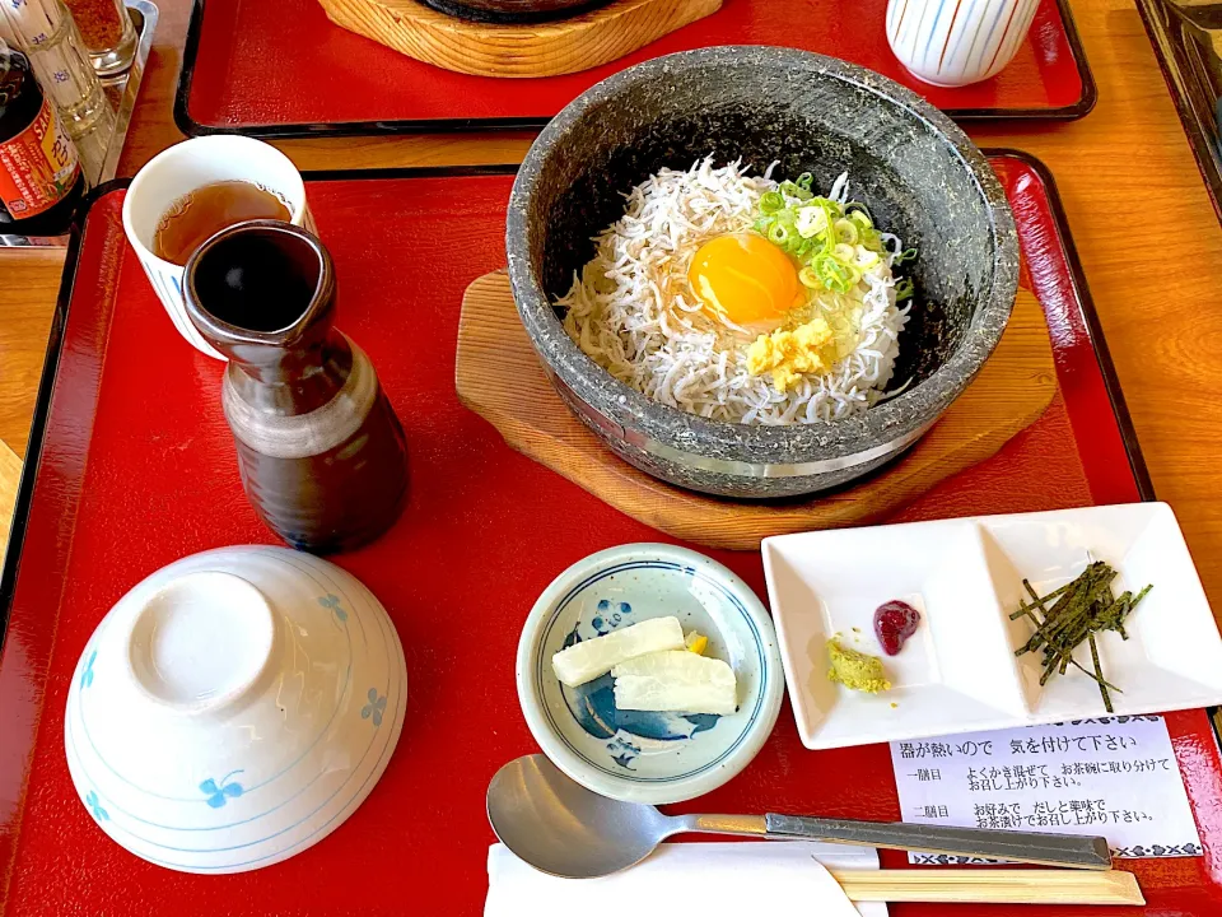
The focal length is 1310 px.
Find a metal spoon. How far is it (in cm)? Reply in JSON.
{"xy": [635, 831], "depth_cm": 40.3}
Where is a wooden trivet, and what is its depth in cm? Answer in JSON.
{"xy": [724, 521], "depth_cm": 44.3}
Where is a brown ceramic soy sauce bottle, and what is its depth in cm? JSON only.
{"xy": [295, 389], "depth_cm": 37.6}
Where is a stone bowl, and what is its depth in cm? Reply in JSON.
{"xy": [803, 139], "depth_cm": 48.9}
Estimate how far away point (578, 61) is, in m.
0.565
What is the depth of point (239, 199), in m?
0.479
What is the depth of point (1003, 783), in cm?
41.5
